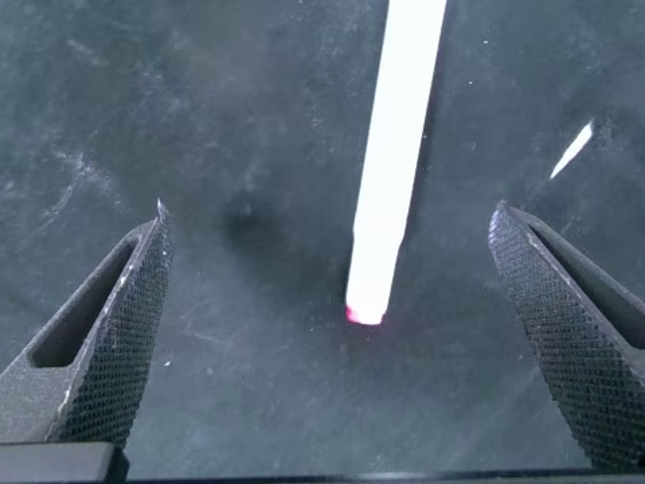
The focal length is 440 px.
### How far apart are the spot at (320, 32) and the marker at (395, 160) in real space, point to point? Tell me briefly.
About 4.9 centimeters.

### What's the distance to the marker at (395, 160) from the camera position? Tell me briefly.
Looks like 14.4 centimeters.

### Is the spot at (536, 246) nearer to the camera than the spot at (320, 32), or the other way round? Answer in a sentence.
The nearer one is the spot at (536, 246).

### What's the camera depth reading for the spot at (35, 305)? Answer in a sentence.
The depth is 15.2 centimeters.

